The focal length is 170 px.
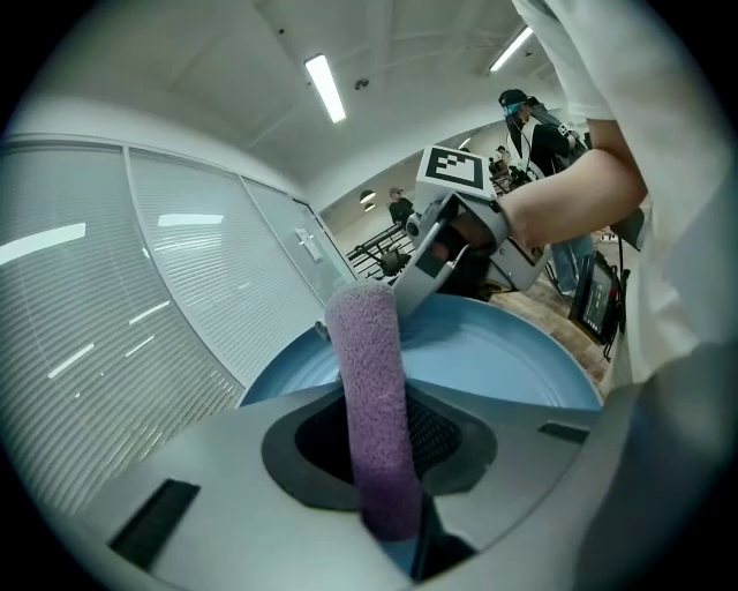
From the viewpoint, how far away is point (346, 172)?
3.039 m

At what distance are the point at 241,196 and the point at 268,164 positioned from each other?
4.570 ft

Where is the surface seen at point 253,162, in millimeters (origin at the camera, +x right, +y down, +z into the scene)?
(-1501, -1645, 1625)

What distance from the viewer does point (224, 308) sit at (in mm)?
700

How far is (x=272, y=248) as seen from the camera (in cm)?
134.3

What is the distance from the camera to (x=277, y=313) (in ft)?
3.454

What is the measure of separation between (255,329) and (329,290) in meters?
1.205

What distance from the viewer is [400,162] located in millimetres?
3028

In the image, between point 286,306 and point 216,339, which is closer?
point 216,339

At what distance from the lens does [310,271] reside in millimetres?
1800

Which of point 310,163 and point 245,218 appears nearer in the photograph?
point 245,218

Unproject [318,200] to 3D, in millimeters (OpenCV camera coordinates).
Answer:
(-1091, -1885, 3216)

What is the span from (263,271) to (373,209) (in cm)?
505.7

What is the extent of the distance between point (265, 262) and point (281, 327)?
20.60 inches

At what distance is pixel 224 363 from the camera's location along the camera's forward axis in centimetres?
56.3

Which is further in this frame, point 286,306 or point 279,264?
point 279,264

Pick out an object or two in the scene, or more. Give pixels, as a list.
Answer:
- plate [507,361]
- cloth [375,394]

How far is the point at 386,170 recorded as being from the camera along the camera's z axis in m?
3.078
